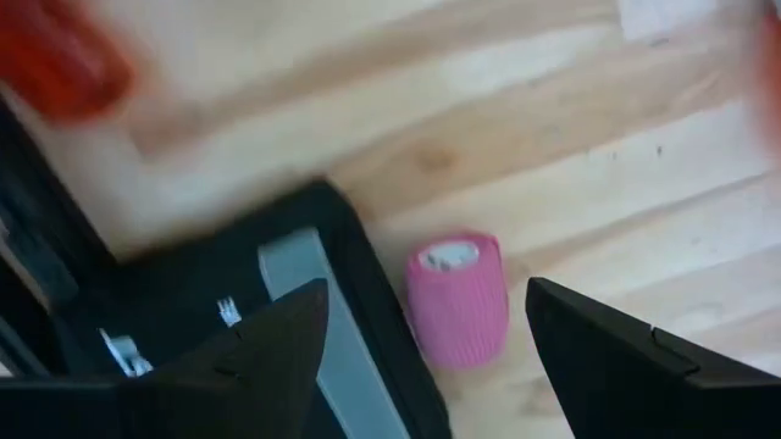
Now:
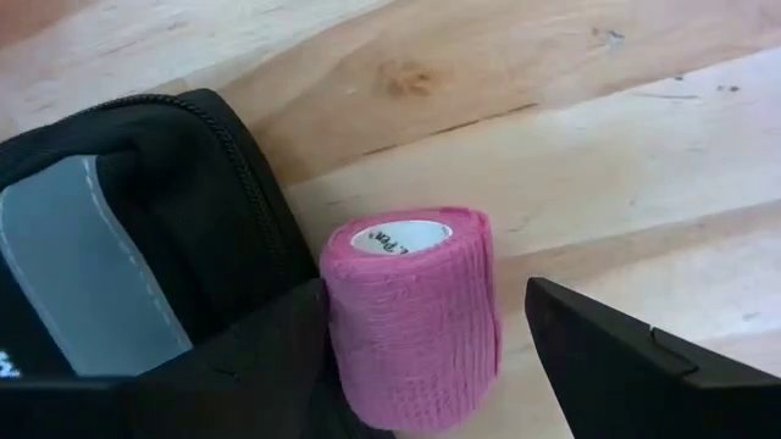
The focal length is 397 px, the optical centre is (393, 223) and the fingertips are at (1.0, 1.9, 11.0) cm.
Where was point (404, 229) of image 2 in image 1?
[449, 248]
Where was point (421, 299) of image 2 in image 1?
[466, 293]
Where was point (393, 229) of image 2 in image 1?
[442, 248]
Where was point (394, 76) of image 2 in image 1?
[430, 158]
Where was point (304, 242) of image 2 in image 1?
[378, 260]
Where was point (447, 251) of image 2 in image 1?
[478, 265]
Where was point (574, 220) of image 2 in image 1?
[539, 231]
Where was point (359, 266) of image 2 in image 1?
[431, 277]
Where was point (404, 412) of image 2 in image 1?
[464, 351]
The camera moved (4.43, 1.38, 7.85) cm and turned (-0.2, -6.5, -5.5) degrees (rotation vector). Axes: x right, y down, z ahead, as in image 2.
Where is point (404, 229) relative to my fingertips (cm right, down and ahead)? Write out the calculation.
Match in image 1: (449, 248)
Lens distortion: small
Corrected for the turn = (449, 248) rotated by (0.2, 6.5, 5.5) degrees = (493, 255)
Disparity in x = 493 − 404 = 89 px
Pixels from centre = 493 − 393 = 100 px
Depth = (focal length × move right − pixels from centre × move ahead) ÷ disparity = (397 × 4.43 − 100 × 7.85) ÷ 89 = (1758.71 − 785) ÷ 89 = 973.71 ÷ 89 = 10.9 cm
Right of the camera = (x − centre x) × depth ÷ focal length = (404 − 393) × 10.9 ÷ 397 = 0.3 cm
Down from the camera = (y − centre y) × depth ÷ focal length = (229 − 223) × 10.9 ÷ 397 = 0.2 cm
From the fingertips = (right, down, depth) − fingertips = (0.3, 0.2, 10.9) − (1.0, 1.9, 11.0) = (-0.7, -1.7, -0.1) cm
If I closed now, would that point be between the fingertips? maybe
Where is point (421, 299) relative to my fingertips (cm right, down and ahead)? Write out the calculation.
Match in image 1: (466, 293)
Lens distortion: small
Corrected for the turn = (466, 293) rotated by (0.2, 6.5, 5.5) degrees = (506, 302)
Disparity in x = 506 − 421 = 85 px
Pixels from centre = 506 − 393 = 113 px
Depth = (focal length × move right − pixels from centre × move ahead) ÷ disparity = (397 × 4.43 − 113 × 7.85) ÷ 85 = (1758.71 − 887.05) ÷ 85 = 871.66 ÷ 85 = 10.3 cm
Right of the camera = (x − centre x) × depth ÷ focal length = (421 − 393) × 10.3 ÷ 397 = 0.7 cm
Down from the camera = (y − centre y) × depth ÷ focal length = (299 − 223) × 10.3 ÷ 397 = 2.0 cm
From the fingertips = (right, down, depth) − fingertips = (0.7, 2.0, 10.3) − (1.0, 1.9, 11.0) = (-0.3, 0.1, -0.7) cm
If I closed now, would that point be between the fingertips? yes
